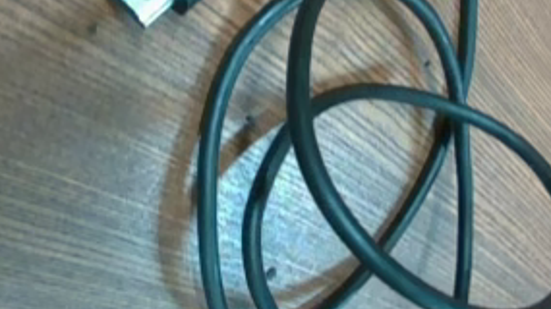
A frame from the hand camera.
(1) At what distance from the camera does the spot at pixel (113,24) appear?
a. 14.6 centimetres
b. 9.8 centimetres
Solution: a. 14.6 centimetres
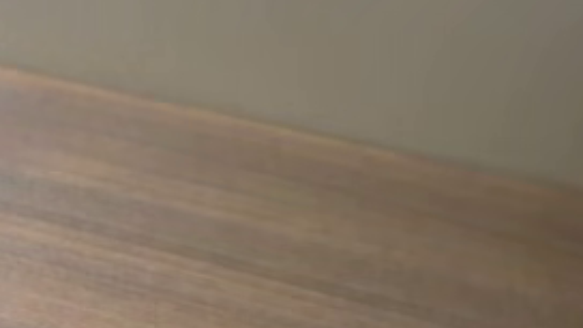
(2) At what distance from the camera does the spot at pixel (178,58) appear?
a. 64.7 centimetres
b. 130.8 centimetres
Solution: a. 64.7 centimetres
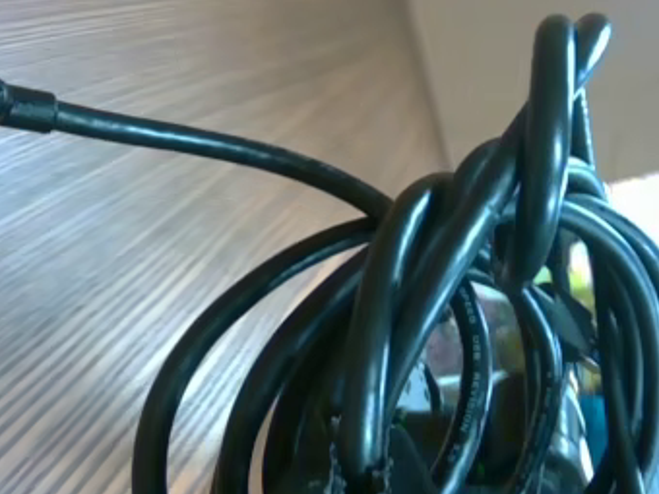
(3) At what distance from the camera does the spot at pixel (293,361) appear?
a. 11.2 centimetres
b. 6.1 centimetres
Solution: a. 11.2 centimetres
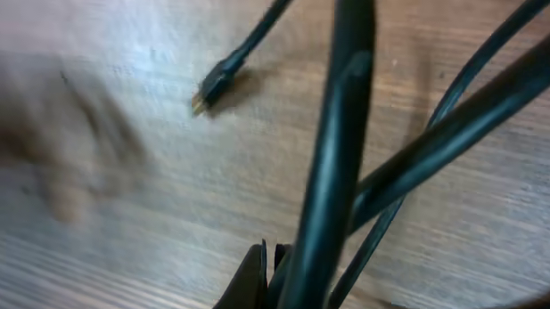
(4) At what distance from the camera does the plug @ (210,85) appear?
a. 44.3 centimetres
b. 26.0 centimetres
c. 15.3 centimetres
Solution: c. 15.3 centimetres
